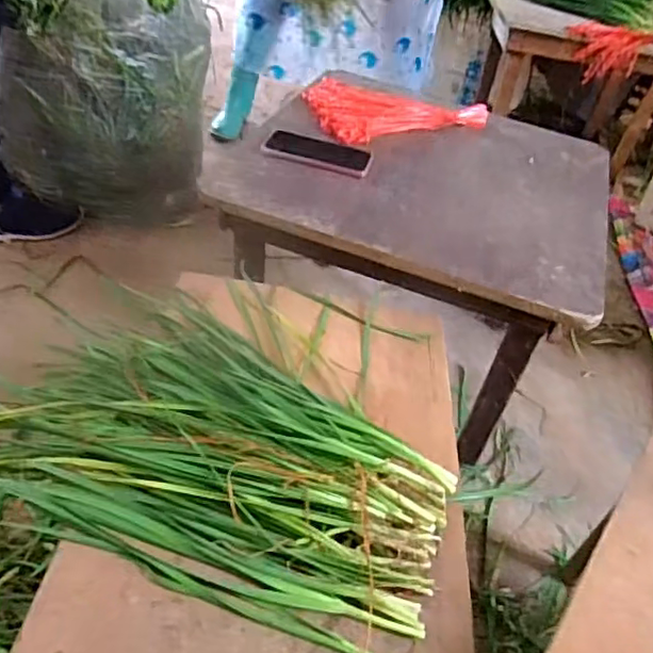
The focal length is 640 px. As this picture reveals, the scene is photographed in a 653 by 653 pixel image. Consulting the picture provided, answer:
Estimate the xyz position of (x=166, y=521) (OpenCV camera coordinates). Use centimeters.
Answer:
(-13.7, 16.8, 54.9)

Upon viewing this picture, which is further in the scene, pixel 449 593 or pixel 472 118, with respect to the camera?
pixel 472 118

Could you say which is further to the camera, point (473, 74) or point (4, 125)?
point (473, 74)

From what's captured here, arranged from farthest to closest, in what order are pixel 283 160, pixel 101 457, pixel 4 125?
1. pixel 4 125
2. pixel 283 160
3. pixel 101 457

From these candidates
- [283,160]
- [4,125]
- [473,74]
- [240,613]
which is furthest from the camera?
[473,74]

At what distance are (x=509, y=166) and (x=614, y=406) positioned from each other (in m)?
0.542

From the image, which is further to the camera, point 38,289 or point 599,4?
point 599,4

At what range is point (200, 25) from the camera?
1395 millimetres

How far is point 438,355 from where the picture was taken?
777 mm

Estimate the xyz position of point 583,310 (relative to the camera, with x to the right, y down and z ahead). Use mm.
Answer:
(324, -20, 803)

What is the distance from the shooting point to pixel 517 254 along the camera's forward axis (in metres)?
0.870

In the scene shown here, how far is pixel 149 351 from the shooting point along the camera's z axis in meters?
0.696

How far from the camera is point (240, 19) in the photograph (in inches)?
72.68

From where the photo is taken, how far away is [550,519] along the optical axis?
105.2cm

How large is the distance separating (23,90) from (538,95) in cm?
178.5

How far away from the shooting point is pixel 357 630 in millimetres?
495

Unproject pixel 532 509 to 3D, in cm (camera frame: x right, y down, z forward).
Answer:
(34.6, 30.8, 106.7)

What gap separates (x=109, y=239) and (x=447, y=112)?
816 mm

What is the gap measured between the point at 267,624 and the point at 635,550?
31.9 centimetres

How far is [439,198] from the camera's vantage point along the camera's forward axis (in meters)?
0.960

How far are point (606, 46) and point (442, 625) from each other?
173.3 centimetres

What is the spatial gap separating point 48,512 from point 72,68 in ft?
3.398

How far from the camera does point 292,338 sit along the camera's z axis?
0.752 m
